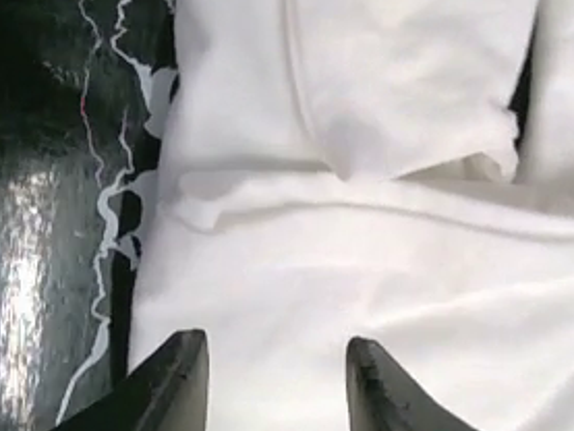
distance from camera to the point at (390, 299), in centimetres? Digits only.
26.2
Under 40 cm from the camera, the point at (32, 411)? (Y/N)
Y
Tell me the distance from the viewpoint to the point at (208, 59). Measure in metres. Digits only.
0.213
